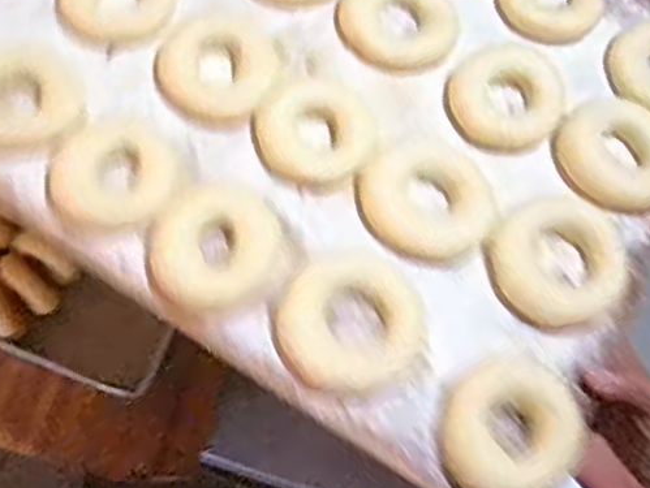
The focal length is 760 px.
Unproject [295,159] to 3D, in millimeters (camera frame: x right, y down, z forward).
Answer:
(-21, -60, 523)

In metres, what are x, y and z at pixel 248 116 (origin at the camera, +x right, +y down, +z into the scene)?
(-0.054, -0.091, 0.527)

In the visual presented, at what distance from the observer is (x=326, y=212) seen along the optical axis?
519mm

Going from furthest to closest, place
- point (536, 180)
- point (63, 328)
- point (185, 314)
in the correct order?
1. point (63, 328)
2. point (536, 180)
3. point (185, 314)

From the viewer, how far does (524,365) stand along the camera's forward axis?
0.503 m

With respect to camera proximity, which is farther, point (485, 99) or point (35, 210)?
point (485, 99)

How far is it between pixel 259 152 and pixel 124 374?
1.352 feet

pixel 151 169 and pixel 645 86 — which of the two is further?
pixel 645 86

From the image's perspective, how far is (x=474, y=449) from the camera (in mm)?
488

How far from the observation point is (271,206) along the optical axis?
1.692 ft

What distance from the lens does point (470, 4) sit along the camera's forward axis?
577 millimetres

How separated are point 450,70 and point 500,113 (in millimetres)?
49

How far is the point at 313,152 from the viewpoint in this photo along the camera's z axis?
0.525 metres

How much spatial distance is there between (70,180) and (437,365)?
10.35 inches

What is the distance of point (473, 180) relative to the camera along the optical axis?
0.534 metres

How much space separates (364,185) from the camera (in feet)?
1.724

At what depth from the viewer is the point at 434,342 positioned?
1.649 feet

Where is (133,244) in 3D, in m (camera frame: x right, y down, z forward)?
(-0.122, -0.002, 0.492)

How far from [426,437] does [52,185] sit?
0.283 meters

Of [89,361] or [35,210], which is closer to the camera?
[35,210]

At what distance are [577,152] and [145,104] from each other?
1.009ft

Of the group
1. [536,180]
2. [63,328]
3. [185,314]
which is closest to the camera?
[185,314]

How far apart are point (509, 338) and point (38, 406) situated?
55.4 centimetres
